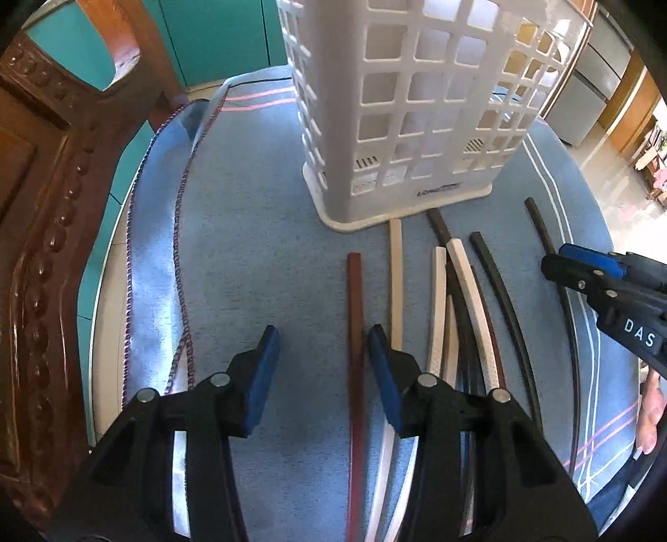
What is the depth value of the surface at (182, 418)? In cm, please. Digits only.
Answer:
6.4
How far back from the lens is the surface at (360, 253)? In cm, please. Digits only.
Answer:
14.3
Distance between the surface at (403, 311) and the surface at (453, 334) please
In cm, please. Digits only.
Answer:
3.1
